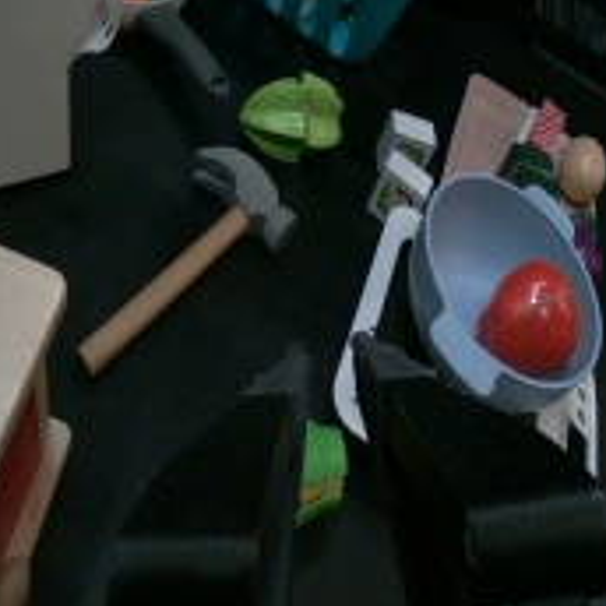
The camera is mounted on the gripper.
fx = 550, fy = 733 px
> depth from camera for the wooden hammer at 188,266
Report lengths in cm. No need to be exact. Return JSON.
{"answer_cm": 29}
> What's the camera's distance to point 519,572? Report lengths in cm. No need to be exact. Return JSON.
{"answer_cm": 7}
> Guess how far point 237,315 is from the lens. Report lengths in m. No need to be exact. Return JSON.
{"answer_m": 0.30}
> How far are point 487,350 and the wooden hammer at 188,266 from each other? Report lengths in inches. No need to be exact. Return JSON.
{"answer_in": 6}
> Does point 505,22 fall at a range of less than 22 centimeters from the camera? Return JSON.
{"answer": false}
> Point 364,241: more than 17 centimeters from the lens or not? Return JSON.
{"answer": true}
